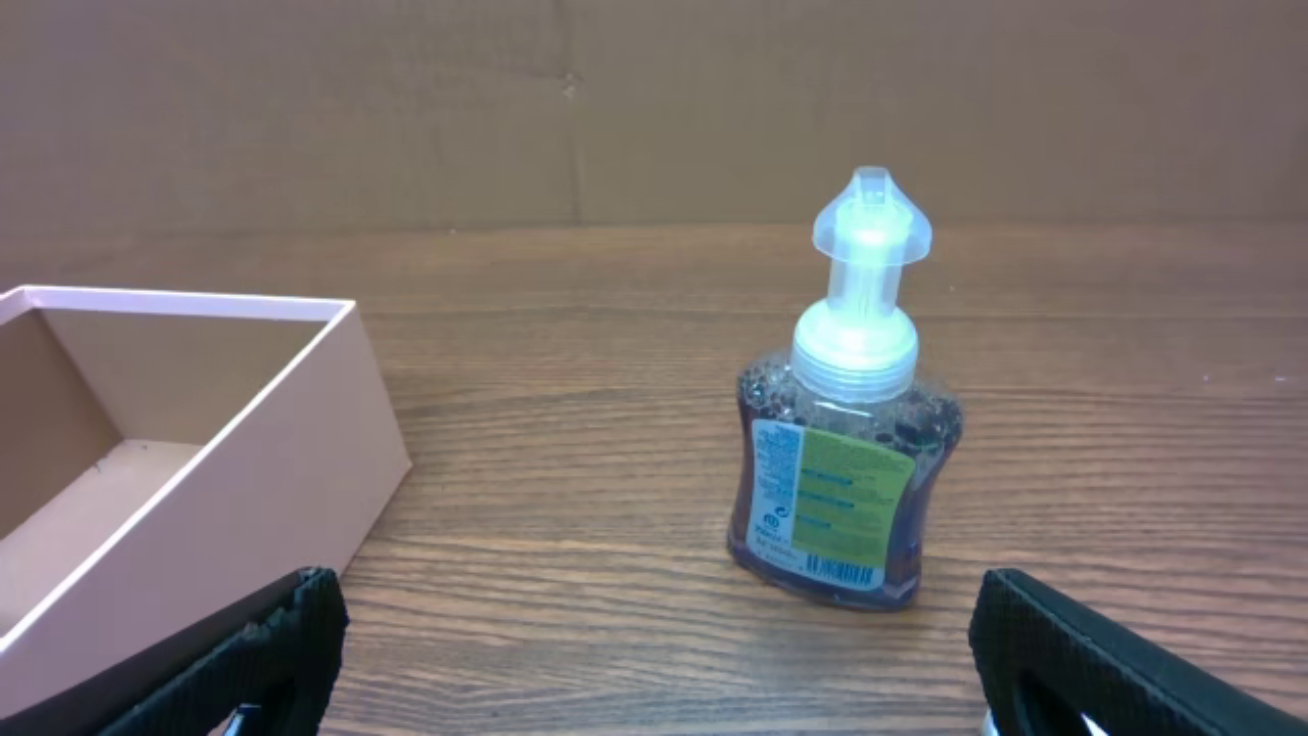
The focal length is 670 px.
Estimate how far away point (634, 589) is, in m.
0.294
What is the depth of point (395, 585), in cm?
30.0
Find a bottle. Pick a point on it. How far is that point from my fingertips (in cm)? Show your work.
Where the fingertips would meet: at (646, 609), depth ≈ 9.5 cm
Bottle: at (851, 426), depth ≈ 22.9 cm
Forward = object depth − fingertip depth = 22.9 − 9.5 = 13.4 cm
Right of the fingertips ≈ 7.0 cm
Down from the fingertips ≈ -1.4 cm
Straight-line distance = √(forward² + right² + down²) = √(13.4² + 7.0² + (-1.4)²) = 15.2 cm
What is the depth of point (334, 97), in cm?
56.7
